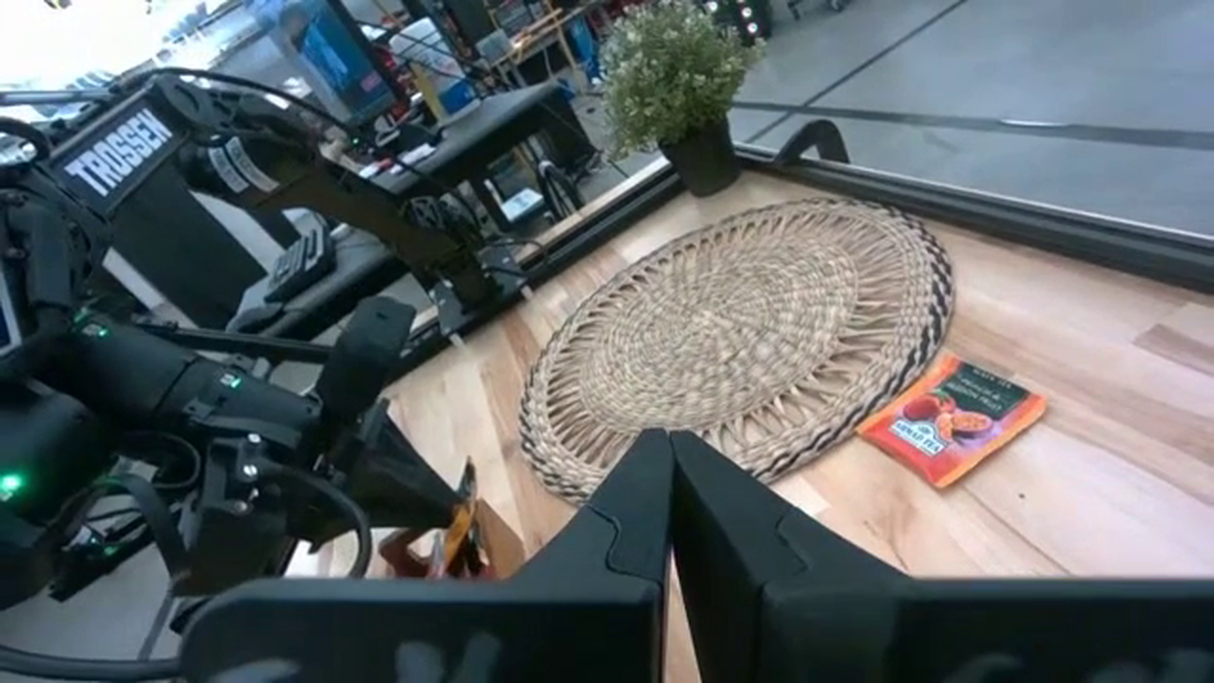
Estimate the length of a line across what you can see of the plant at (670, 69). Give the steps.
Actual size ≈ 16.7 cm
Opposite edges: (605, 88), (753, 47)
Apparent size = √((753 − 605)² + (88 − 47)²) = 154 px
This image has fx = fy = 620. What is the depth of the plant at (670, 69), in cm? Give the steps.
Depth = focal length × actual size / apparent size = 620 × 16.7 / 154 = 67.2 cm
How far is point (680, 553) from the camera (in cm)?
9.3
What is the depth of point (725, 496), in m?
0.079
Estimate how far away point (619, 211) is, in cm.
81.9
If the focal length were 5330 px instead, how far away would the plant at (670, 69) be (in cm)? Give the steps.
Depth = focal length × actual size / apparent size = 5330 × 16.7 / 154 = 578.0 cm
